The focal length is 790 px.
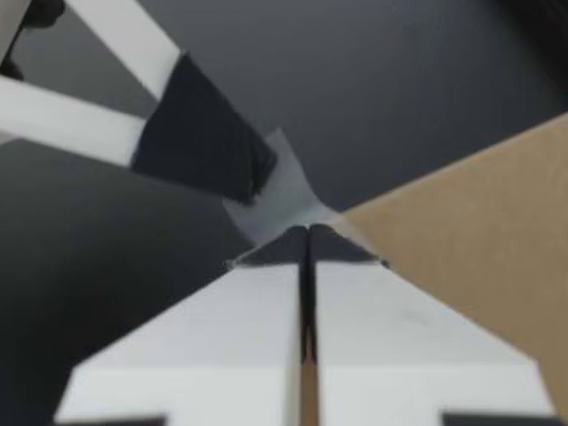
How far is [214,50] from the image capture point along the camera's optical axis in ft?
1.133

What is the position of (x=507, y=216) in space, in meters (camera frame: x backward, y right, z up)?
(-0.180, 0.051, -0.001)

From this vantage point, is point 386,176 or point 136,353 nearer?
point 136,353

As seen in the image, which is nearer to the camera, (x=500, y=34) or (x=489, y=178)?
(x=489, y=178)

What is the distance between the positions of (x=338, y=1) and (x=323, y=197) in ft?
0.335

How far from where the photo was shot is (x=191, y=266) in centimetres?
29.6

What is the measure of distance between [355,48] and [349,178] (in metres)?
0.067

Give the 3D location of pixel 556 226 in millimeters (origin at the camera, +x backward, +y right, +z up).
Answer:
(-179, 62, -3)

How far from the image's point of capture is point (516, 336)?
0.169 metres

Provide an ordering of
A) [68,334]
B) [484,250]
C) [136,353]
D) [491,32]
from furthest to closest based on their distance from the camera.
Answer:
[491,32]
[68,334]
[484,250]
[136,353]

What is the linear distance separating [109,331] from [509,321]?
0.159 metres

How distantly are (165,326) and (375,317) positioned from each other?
2.2 cm

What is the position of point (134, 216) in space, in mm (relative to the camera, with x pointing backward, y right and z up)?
(-305, -58, -1)

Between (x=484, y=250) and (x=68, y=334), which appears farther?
(x=68, y=334)

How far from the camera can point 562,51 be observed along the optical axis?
0.357 metres

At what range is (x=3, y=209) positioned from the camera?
303 millimetres

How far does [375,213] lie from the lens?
0.182 m

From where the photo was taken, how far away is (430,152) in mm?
326

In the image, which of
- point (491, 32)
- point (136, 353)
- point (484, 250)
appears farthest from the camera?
point (491, 32)

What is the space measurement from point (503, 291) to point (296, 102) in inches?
7.05

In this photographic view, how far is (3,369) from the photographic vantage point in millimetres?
274

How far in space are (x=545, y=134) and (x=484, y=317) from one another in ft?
0.160

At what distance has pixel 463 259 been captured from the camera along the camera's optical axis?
0.177 meters
